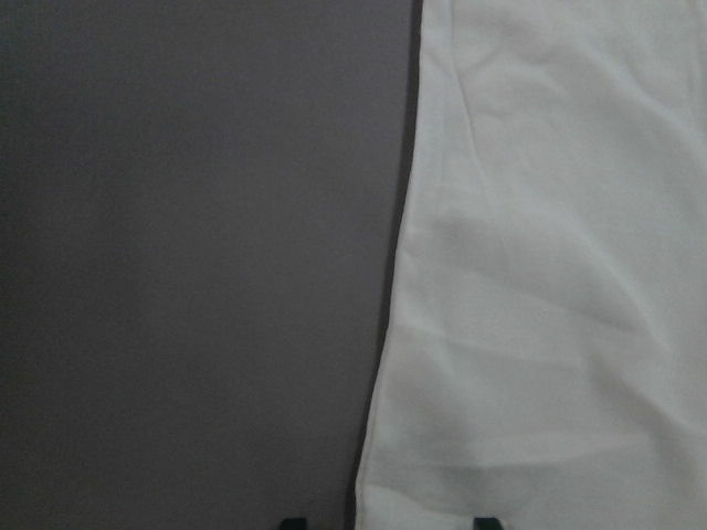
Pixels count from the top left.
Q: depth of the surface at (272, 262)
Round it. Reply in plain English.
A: In camera coordinates, the surface at (272, 262) has a depth of 6 in.
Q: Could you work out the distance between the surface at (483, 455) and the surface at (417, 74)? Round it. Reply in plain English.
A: The real-world distance between the surface at (483, 455) and the surface at (417, 74) is approximately 5 in.
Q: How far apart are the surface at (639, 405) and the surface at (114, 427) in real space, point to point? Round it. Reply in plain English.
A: distance from the surface at (639, 405) to the surface at (114, 427) is roughly 6 in
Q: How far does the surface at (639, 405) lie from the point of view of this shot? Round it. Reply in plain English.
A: The range from the camera to the surface at (639, 405) is 6 in.
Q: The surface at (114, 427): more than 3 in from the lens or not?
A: yes
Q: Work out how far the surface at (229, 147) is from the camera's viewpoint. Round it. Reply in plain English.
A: The camera's distance to the surface at (229, 147) comes out to 6 in.
